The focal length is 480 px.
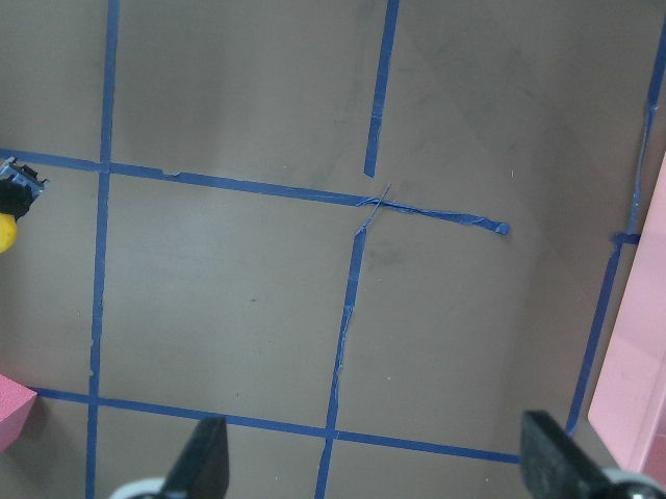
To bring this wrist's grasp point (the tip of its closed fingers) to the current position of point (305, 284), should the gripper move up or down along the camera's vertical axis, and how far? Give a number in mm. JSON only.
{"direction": "up", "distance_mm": 26}

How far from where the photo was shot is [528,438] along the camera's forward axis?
0.457 feet

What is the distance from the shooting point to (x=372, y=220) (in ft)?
1.464

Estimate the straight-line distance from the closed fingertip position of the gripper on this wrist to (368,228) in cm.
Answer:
29.9

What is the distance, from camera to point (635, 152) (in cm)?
42.7

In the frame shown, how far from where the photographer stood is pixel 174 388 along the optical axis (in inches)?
19.05

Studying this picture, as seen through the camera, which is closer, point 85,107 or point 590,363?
point 85,107

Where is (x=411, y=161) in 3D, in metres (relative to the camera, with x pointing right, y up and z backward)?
(0.070, 0.081, -0.435)

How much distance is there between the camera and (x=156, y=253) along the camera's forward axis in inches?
18.08

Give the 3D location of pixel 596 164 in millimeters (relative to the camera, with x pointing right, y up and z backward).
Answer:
(234, 77, -430)

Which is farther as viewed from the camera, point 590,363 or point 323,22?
point 590,363

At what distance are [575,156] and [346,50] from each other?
22.4 centimetres

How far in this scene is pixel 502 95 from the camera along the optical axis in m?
0.422

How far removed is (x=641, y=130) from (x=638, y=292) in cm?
14.3

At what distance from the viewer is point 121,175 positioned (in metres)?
0.447

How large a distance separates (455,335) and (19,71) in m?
0.469

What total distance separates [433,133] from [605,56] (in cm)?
15.8

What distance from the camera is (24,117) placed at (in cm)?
44.0

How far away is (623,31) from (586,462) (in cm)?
42.1

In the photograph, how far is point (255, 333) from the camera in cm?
47.0

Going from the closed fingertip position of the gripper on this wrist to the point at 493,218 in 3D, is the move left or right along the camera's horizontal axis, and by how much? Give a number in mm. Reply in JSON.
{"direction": "right", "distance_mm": 134}

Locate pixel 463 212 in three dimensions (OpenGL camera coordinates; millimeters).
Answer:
(118, 35, -442)

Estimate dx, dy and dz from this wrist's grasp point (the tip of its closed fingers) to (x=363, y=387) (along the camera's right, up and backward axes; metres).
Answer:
(0.017, -0.077, -0.317)

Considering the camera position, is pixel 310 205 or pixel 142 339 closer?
pixel 310 205

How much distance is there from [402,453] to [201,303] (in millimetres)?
252
